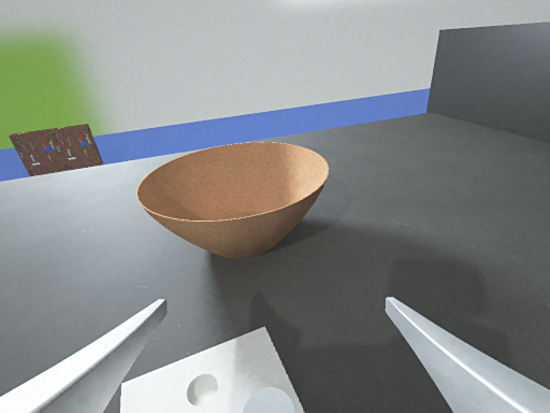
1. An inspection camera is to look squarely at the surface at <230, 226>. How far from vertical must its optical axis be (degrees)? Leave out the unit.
70
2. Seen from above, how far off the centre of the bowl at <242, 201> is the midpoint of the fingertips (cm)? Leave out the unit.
15.3
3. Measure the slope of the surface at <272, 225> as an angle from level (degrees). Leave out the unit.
62
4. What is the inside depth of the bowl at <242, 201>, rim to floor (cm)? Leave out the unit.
6.5
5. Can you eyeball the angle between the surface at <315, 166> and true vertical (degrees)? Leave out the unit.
24
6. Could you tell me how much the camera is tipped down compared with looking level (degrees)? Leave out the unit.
29
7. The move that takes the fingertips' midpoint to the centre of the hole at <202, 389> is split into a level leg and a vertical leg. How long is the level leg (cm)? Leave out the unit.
4.4
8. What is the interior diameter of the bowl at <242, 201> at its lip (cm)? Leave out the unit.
16.5
